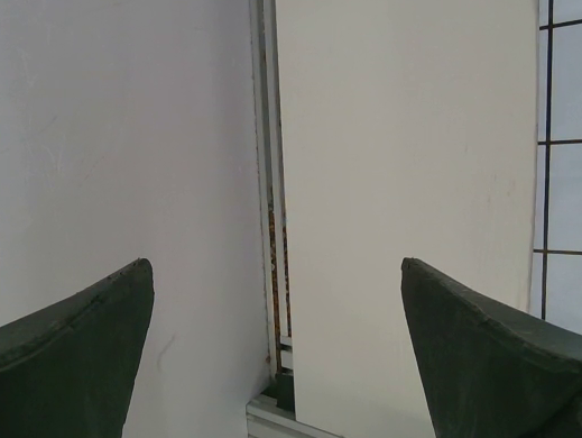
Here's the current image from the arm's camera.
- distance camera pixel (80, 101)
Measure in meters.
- Looks like 0.34 m.
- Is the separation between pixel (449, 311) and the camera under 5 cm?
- no
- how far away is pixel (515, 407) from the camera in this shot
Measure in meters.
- Its depth is about 0.08 m.
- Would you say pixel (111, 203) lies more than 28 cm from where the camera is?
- yes
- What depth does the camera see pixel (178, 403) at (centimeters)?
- 44 cm from the camera.
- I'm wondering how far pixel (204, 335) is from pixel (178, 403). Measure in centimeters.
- 7 cm
